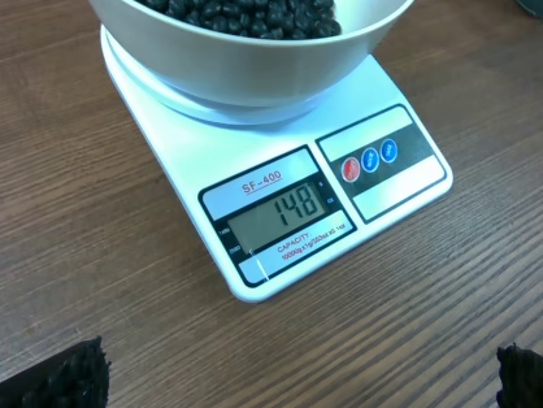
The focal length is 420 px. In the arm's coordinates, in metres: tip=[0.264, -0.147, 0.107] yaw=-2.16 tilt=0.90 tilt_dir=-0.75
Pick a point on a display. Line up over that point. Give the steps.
Display: pixel (292, 207)
Spot straight below the gripper: (261, 390)
Error right in the image ≈ 0.010 m
Error up in the image ≈ 0.090 m
Image right, in the arm's axes = (cos(yaw), sin(yaw)) = (cos(-2.16), sin(-2.16)) = (-0.556, -0.831)
Image up, in the arm's axes = (-sin(yaw), cos(yaw)) = (0.831, -0.556)
Move = error right * image right + error up * image up = 0.010 * (-0.556, -0.831) + 0.090 * (0.831, -0.556) = (0.069, -0.058) m
New position = tip + move = (0.264, -0.147) + (0.069, -0.058) = (0.333, -0.205) m
Length of the move = sqrt(0.069^2 + (-0.058)^2) = 0.090 m
Lined up before the move (within 0.02 m)? 0.090 >= 0.02, so no
